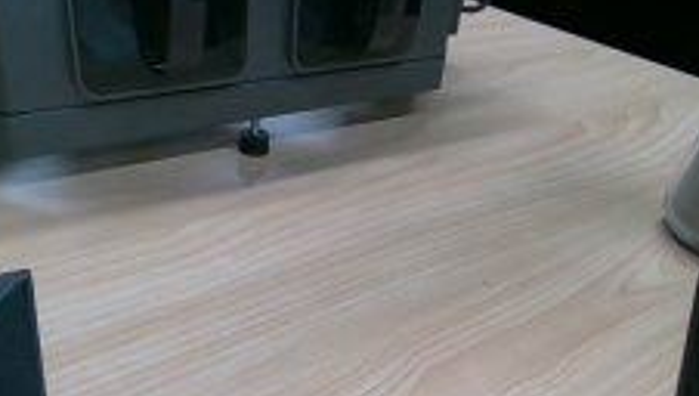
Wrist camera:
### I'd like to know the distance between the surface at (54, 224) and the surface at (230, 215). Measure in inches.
3.2 inches.

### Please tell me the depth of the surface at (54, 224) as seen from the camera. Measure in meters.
0.292 meters.

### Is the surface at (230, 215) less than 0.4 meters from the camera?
Yes.

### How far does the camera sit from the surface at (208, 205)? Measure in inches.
12.7 inches.

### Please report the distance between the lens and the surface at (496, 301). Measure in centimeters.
28.2 centimeters.

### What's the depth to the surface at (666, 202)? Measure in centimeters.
36.0 centimeters.

